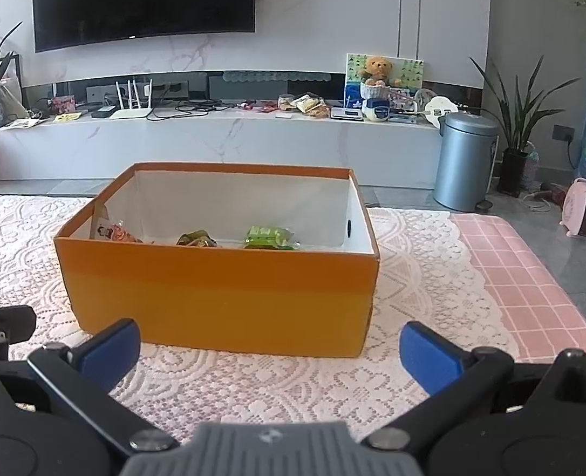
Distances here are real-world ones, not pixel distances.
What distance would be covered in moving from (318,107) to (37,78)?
1617 millimetres

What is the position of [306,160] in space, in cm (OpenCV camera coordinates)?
(6.2, -35.5, 184.0)

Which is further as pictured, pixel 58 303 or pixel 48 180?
pixel 48 180

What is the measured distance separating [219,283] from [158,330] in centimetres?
9.0

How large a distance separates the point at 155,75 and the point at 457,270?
187.0cm

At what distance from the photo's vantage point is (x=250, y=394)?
0.34m

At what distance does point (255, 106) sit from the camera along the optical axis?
195.0cm

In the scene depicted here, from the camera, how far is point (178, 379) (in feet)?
1.14

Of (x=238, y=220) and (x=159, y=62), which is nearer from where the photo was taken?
(x=238, y=220)

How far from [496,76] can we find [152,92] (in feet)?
5.96

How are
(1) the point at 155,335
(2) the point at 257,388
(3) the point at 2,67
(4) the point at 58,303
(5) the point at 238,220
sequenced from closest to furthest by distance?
(2) the point at 257,388
(1) the point at 155,335
(4) the point at 58,303
(5) the point at 238,220
(3) the point at 2,67

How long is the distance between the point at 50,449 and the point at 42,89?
249.3 centimetres

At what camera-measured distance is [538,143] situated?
2.02 m

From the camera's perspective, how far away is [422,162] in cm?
181.0

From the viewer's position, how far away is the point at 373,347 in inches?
15.59

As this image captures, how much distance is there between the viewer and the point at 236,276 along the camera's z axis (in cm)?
33.7

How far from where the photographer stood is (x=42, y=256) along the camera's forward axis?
511 mm

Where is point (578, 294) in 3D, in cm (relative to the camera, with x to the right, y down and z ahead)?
(99.9, 20.3, 114.8)

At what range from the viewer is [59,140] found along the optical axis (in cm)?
177.3

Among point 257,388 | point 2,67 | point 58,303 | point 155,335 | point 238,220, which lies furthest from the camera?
point 2,67

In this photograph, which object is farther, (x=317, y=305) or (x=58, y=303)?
(x=58, y=303)

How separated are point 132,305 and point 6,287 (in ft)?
0.79

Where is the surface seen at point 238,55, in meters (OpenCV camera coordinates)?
(-0.263, -0.899, 1.841)
